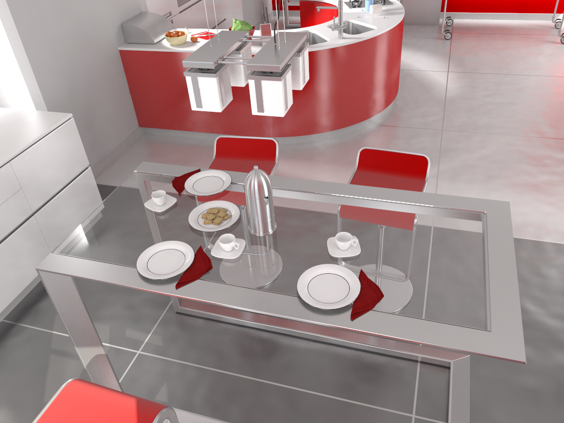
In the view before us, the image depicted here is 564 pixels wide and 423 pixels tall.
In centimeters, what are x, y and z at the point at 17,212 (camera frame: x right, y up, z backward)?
(-160, 0, -295)

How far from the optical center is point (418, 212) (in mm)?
1964

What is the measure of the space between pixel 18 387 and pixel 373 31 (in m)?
3.75

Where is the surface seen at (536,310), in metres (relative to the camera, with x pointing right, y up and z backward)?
(1.46, -0.56, -2.79)

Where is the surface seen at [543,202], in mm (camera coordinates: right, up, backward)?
(1925, 63, -3590)

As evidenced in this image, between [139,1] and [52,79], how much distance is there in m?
1.40

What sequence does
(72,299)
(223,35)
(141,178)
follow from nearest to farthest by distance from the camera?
1. (223,35)
2. (72,299)
3. (141,178)

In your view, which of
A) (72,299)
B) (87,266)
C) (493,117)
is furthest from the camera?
(493,117)

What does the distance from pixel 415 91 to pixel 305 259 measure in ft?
13.4

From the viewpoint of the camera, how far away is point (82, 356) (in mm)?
2160

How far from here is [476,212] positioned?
6.36ft

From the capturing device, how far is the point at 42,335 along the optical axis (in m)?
2.89

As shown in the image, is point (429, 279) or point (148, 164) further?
point (148, 164)

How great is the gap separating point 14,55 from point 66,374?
7.50 feet

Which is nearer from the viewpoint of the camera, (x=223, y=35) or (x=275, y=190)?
(x=223, y=35)

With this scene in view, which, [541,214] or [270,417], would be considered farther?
[541,214]

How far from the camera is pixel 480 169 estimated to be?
4.01 metres

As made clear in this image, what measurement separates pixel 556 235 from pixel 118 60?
3845 millimetres

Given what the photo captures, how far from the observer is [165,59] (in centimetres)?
434

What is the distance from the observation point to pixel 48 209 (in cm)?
319

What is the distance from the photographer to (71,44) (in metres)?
3.85

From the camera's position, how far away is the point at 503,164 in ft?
13.3

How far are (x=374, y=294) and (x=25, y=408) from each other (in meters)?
1.98
